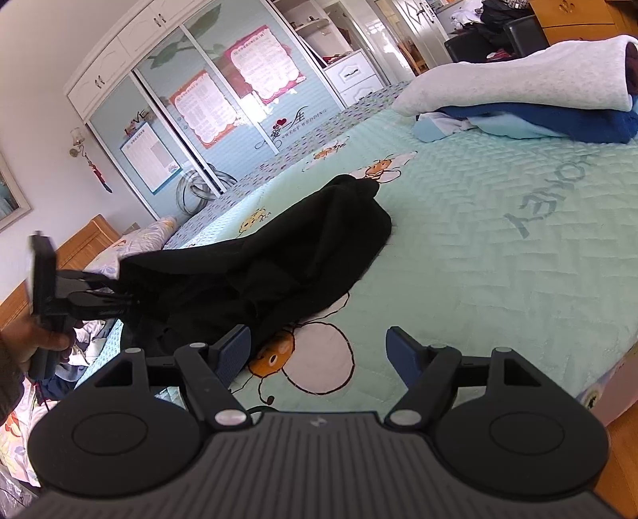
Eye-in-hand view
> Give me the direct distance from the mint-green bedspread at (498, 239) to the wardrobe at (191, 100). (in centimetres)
278.2 centimetres
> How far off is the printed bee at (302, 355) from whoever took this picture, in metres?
0.236 metres
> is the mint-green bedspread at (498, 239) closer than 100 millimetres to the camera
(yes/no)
no
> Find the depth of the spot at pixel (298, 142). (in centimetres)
152.6 centimetres
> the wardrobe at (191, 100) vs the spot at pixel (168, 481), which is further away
the wardrobe at (191, 100)
